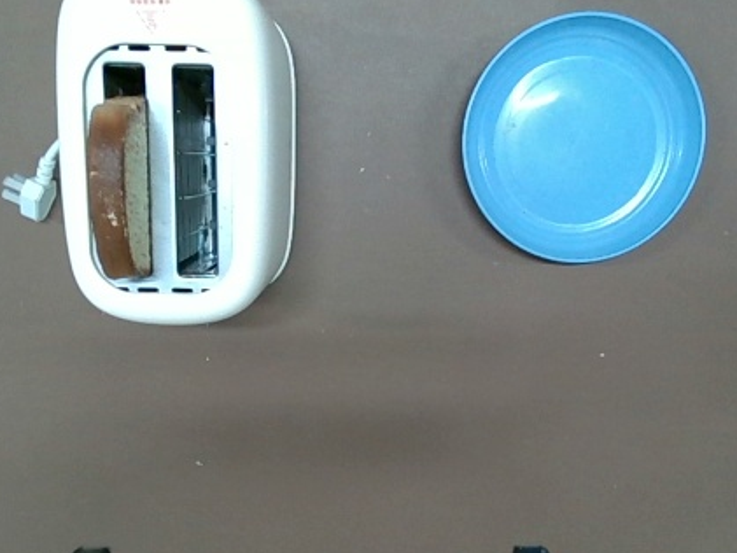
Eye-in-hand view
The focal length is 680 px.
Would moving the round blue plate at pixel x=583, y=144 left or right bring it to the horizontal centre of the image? left
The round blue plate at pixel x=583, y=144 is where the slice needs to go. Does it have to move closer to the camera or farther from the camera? farther
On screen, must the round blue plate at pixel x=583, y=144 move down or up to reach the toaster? up
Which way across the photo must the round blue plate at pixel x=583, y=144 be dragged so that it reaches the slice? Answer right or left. left
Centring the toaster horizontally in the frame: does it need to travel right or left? right
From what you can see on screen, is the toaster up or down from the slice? up
